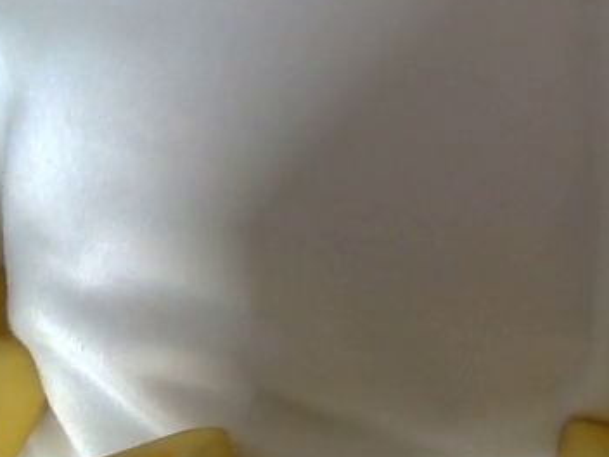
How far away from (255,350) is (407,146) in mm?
39

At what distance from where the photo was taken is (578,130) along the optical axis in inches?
3.21

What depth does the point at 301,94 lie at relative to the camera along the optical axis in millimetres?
95

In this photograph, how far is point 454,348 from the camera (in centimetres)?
9.3

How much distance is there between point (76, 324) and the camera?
117 millimetres

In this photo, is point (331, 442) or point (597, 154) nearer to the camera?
point (597, 154)

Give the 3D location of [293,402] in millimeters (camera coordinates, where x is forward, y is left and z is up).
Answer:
(104, 1, -26)

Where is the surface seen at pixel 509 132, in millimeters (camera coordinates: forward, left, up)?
(86, -27, 13)

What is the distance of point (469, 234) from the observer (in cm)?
9.0

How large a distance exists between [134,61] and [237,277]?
0.038m

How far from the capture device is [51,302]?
0.119 m

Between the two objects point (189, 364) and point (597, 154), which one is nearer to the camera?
point (597, 154)

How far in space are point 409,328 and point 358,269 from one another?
1.1 cm

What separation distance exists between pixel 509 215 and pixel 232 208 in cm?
4.1

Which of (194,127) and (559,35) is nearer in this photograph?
(559,35)

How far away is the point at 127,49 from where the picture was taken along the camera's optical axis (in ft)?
0.358

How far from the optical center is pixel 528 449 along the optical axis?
0.093 metres

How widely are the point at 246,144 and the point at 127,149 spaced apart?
2.1 cm

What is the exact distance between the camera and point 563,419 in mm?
90

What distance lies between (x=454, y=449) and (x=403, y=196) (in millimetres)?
37

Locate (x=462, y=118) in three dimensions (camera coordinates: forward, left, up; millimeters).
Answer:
(88, -21, 15)
